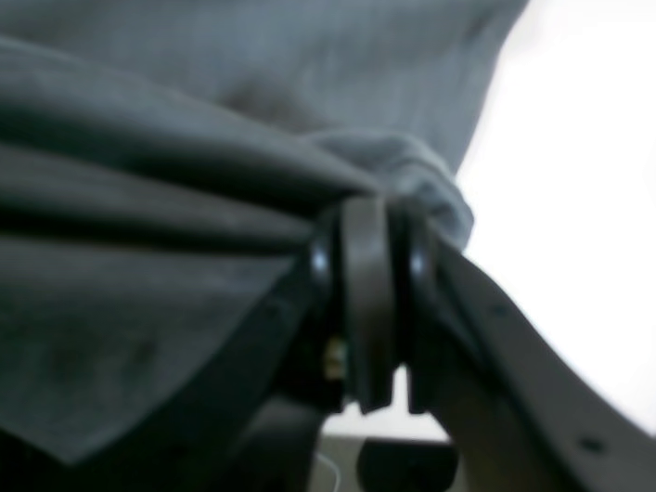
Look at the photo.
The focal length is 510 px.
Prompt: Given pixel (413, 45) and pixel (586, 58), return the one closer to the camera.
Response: Pixel (413, 45) and pixel (586, 58) differ in depth, and the closer of them is pixel (413, 45).

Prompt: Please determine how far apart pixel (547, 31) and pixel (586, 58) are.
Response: As the crow flies, pixel (547, 31) to pixel (586, 58) is 2.0 cm.

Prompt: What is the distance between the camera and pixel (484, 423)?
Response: Seen from the camera, pixel (484, 423) lies at a depth of 7.2 cm.

